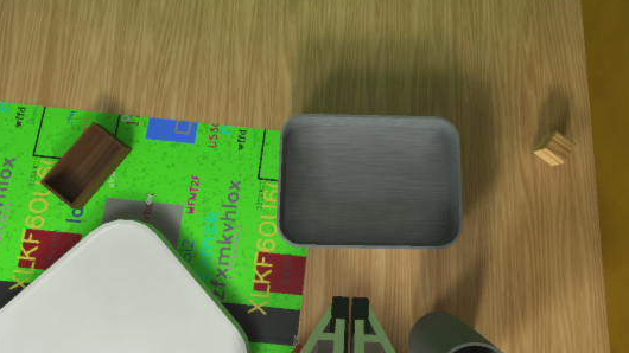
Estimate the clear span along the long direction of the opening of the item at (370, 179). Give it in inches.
6.9
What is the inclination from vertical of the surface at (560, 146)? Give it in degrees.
90
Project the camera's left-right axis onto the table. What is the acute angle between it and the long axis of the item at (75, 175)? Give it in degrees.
53
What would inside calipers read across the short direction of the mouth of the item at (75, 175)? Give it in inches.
1.5
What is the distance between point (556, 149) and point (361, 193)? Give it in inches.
8.4
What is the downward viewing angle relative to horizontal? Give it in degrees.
84
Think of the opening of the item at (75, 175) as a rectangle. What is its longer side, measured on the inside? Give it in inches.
2.9
